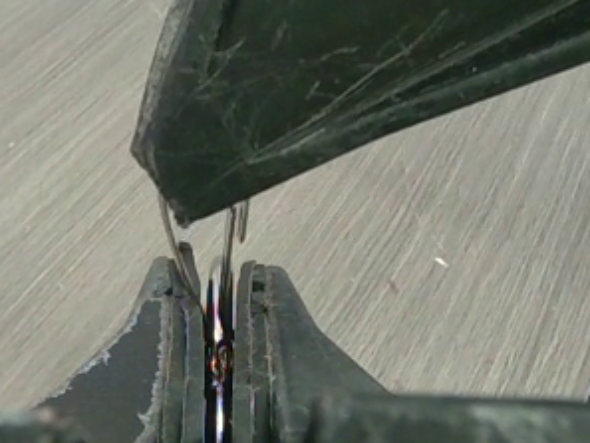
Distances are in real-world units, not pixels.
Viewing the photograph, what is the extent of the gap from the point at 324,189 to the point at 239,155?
396 mm

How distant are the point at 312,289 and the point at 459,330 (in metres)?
0.08

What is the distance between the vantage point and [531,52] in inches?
3.51

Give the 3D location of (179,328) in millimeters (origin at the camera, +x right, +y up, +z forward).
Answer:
(-16, -14, 105)

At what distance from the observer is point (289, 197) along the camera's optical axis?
0.48 m

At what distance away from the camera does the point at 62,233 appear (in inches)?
17.68

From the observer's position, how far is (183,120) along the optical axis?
0.297ft

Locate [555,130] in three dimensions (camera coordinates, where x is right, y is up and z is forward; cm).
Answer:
(17.7, 6.3, 54.2)

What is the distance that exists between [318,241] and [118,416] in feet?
1.26

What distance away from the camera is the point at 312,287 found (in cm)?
43.8

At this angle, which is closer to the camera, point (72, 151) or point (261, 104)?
point (261, 104)

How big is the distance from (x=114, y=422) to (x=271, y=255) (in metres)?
0.38

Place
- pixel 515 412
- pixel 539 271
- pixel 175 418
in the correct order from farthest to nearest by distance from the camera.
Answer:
pixel 539 271, pixel 175 418, pixel 515 412

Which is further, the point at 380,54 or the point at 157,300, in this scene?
the point at 157,300

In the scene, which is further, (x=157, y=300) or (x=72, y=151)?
(x=72, y=151)

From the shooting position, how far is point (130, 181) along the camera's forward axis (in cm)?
48.1

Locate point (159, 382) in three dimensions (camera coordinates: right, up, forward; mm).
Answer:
(-15, -18, 87)

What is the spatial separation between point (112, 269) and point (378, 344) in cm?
15.2

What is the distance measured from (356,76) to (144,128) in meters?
0.03

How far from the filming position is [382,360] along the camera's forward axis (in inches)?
16.13

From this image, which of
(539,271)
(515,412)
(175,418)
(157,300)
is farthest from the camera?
(539,271)

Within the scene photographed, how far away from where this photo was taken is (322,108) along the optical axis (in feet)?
0.30

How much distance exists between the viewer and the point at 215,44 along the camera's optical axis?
8.7cm
